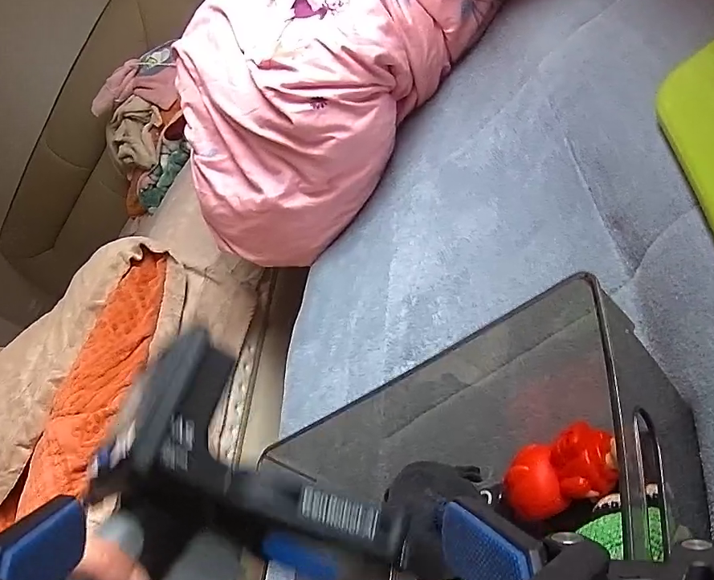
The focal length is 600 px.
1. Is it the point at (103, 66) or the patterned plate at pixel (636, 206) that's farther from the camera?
not in frame
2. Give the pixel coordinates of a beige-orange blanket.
(100, 384)
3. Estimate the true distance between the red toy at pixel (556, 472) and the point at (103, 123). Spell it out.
seventy-eight inches
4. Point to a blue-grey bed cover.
(460, 207)
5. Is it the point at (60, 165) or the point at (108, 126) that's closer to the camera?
the point at (108, 126)
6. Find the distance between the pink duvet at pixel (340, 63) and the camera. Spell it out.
twenty-nine inches
